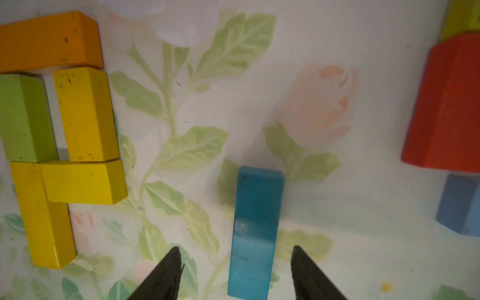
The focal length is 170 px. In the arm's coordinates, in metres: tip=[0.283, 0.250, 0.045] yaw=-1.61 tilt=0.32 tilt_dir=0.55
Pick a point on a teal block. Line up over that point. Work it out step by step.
Teal block: at (256, 228)
Spot straight below the gripper: (241, 233)
Error right in the picture ≈ 0.010 m
Error up in the picture ≈ 0.004 m
Picture right, in the arm's axes = (cos(yaw), sin(yaw)) = (cos(-1.61), sin(-1.61)) = (-0.039, -0.999)
Picture up, in the arm's axes = (-sin(yaw), cos(yaw)) = (0.999, -0.039)
Move = error right * picture right + error up * picture up = 0.010 * (-0.039, -0.999) + 0.004 * (0.999, -0.039) = (0.004, -0.010) m
Target = tip + move = (0.283, 0.250) + (0.004, -0.010) = (0.287, 0.240) m
Distance to move = sqrt(0.004^2 + (-0.010)^2) = 0.011 m
Lined up before moving (within 0.02 m)? 0.011 < 0.02, so yes
